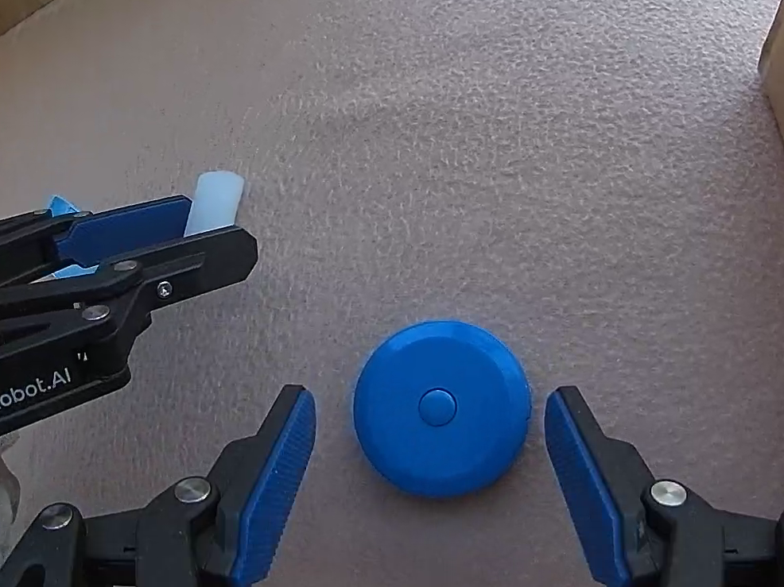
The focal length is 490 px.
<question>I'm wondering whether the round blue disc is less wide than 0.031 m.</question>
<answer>No.</answer>
